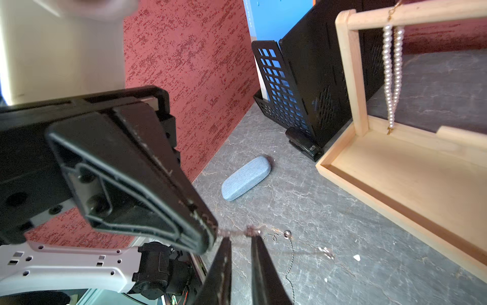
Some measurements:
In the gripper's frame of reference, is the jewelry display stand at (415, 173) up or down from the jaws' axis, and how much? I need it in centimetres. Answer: 8.1 cm down
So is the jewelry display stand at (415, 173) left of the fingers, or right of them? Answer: Right
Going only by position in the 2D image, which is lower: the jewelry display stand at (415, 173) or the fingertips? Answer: The fingertips
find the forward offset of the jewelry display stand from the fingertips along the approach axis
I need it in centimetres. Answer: 19.1 cm
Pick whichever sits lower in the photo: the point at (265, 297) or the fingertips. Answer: The point at (265, 297)
